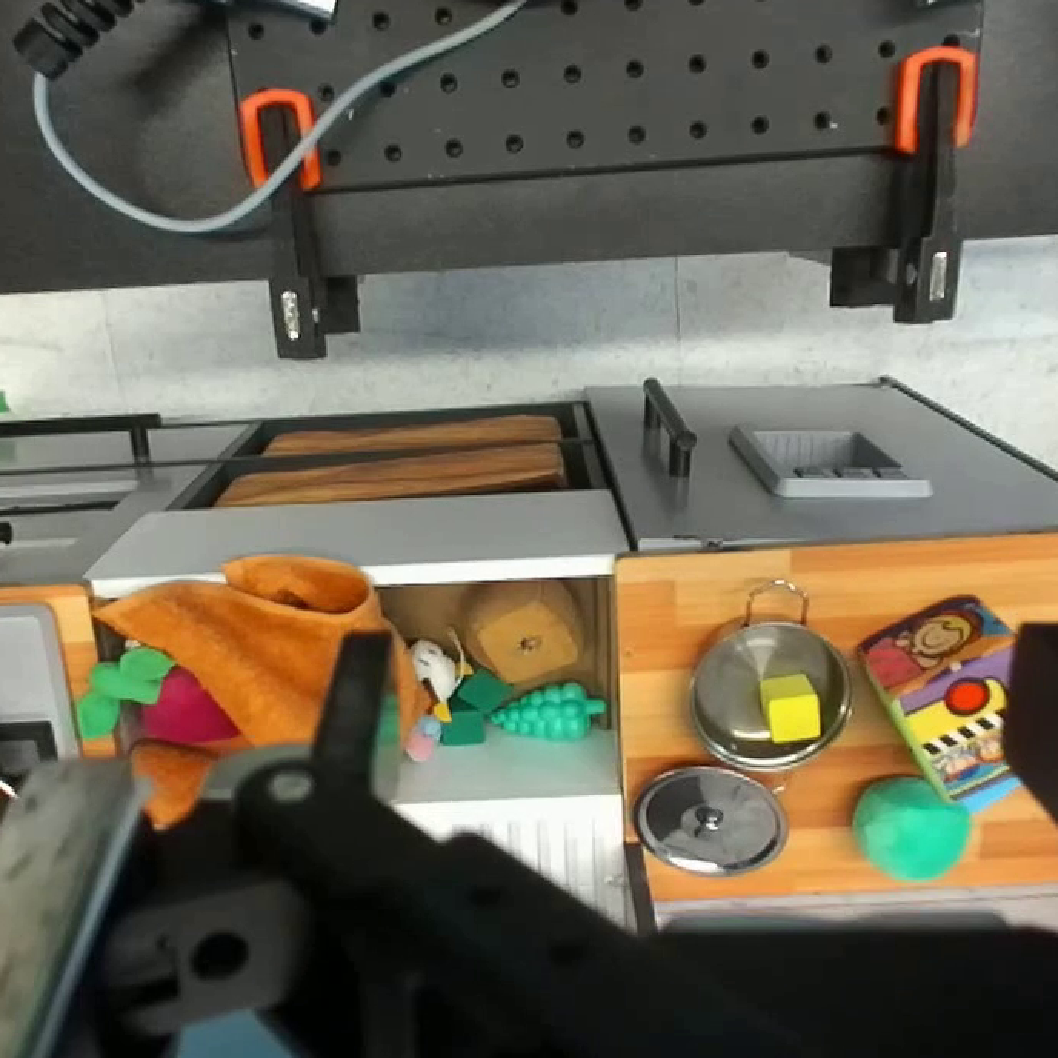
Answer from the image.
If the picture were reflected across its vertical centre line, is the green ball-like toy then to the right or left of the lid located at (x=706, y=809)?
[1] left [2] right
Answer: 1
Which side edge of the image is the green ball-like toy not nearer to than the lid, left or right?
[1] left [2] right
Answer: 1
